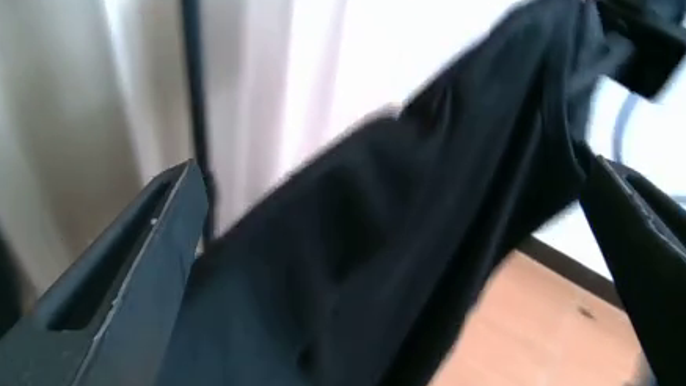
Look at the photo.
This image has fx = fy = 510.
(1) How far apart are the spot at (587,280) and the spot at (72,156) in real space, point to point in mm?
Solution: 1542 millimeters
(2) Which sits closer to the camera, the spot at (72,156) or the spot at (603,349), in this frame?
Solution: the spot at (72,156)
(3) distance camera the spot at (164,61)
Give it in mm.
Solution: 644 millimeters
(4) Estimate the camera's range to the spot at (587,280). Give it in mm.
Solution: 1621 millimeters
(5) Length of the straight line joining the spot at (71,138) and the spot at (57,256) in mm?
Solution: 196 millimeters
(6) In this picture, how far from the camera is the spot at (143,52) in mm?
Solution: 609 millimeters
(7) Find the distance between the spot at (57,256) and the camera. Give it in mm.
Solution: 700 millimeters
